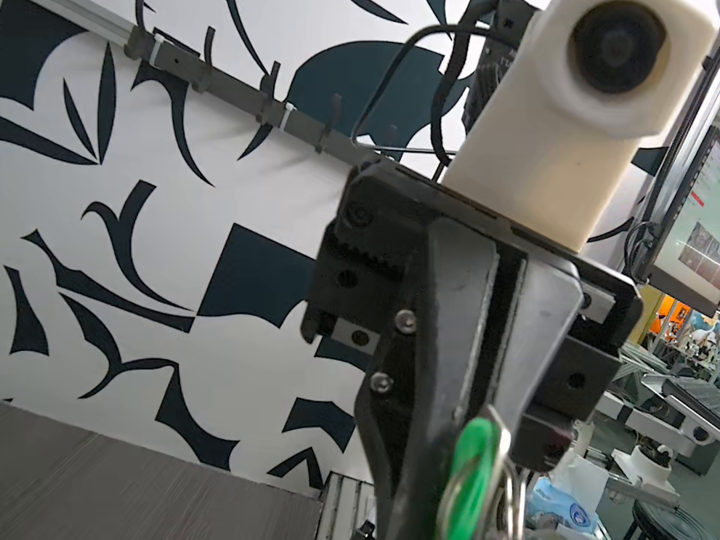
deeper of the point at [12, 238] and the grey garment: not visible
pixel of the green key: [466, 515]
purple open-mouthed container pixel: no purple open-mouthed container visible
